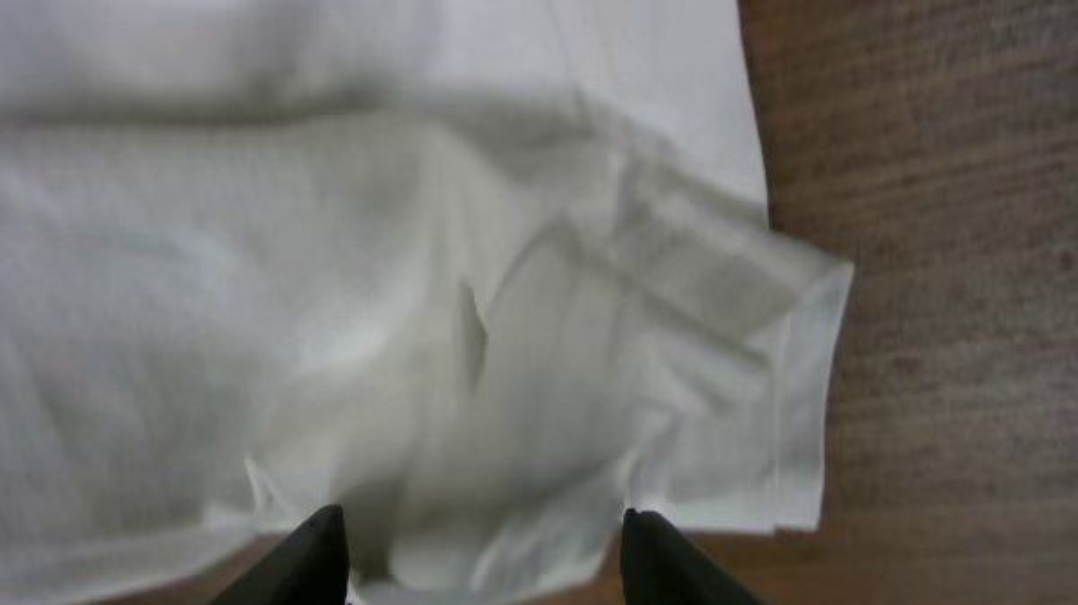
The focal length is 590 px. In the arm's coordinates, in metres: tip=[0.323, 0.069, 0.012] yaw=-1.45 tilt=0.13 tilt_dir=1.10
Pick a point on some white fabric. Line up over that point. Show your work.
White fabric: at (457, 316)
Where the gripper would land: (511, 442)
Offset right in the picture ~ -0.011 m
Offset up in the picture ~ 0.027 m
Picture right, in the arm's axes = (cos(yaw), sin(yaw)) = (cos(-1.45), sin(-1.45)) = (0.121, -0.993)
Picture up, in the arm's axes = (-sin(yaw), cos(yaw)) = (0.993, 0.121)
Move = offset right * picture right + offset up * picture up = -0.011 * (0.121, -0.993) + 0.027 * (0.993, 0.121) = (0.025, 0.014) m
New position = tip + move = (0.323, 0.069) + (0.025, 0.014) = (0.348, 0.083) m
Length of the move = sqrt(0.025**2 + 0.014**2) = 0.029 m
Lined up already (within 0.02 m)? 0.029 >= 0.02, so no
